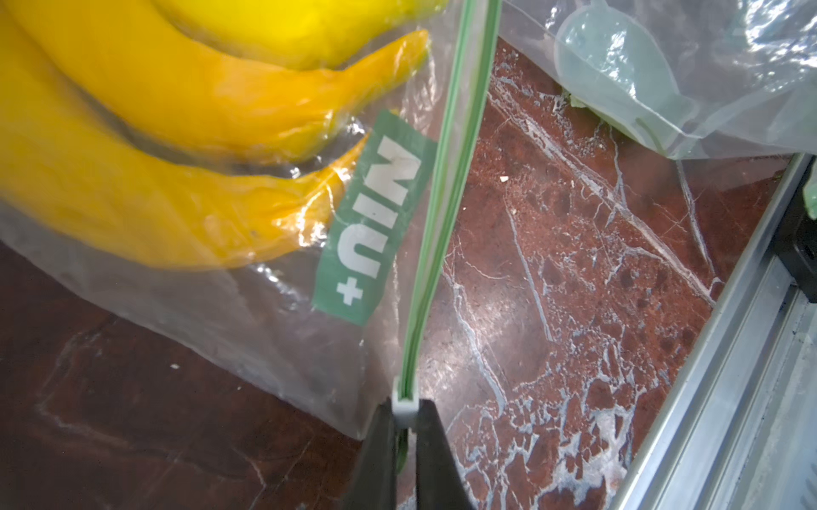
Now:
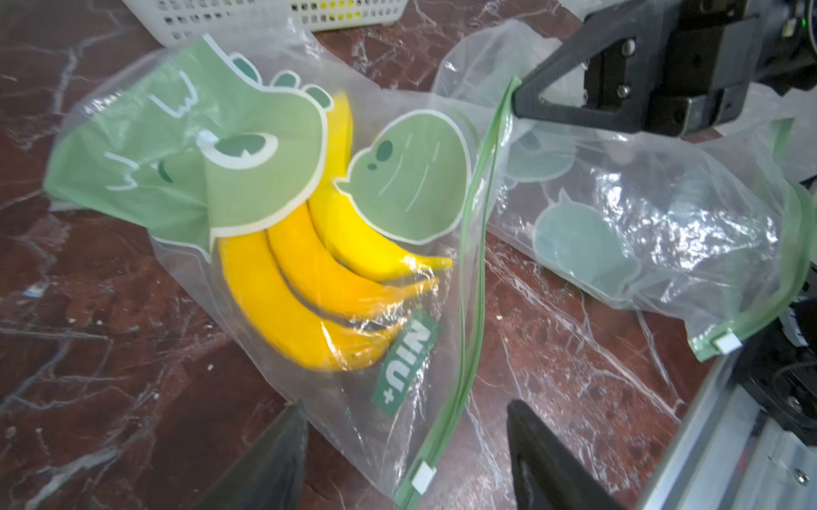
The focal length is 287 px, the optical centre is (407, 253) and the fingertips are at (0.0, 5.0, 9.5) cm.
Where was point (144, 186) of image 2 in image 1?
out of view
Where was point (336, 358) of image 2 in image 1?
[221, 239]
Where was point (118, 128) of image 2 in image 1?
out of view
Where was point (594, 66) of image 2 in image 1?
out of view
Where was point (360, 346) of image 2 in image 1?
[275, 208]
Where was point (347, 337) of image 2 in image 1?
[244, 194]
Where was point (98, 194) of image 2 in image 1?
out of view
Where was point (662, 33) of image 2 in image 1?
out of view
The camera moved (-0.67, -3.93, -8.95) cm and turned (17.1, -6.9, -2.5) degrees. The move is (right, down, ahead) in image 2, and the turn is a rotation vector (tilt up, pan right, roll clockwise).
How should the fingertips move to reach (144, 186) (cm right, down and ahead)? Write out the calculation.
Match in image 1: out of view, so can't triangulate
Depth by eye ≈ 18.2 cm
Right of the camera ≈ -16.7 cm
Down from the camera ≈ -4.0 cm
Offset = (right, down, depth) - fingertips = (-16.7, -4.0, 18.2) - (0.0, 5.0, 9.5) = (-16.7, -9.0, 8.7) cm
Would the fingertips close on that exact spot? no
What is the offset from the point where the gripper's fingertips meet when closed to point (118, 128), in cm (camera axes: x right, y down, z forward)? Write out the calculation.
Match in image 1: out of view, so can't triangulate
Depth by eye ≈ 17.6 cm
Right of the camera ≈ -17.8 cm
Down from the camera ≈ -7.2 cm
Offset = (right, down, depth) - fingertips = (-17.8, -7.2, 17.6) - (0.0, 5.0, 9.5) = (-17.8, -12.2, 8.1) cm
Would the fingertips close on that exact spot? no
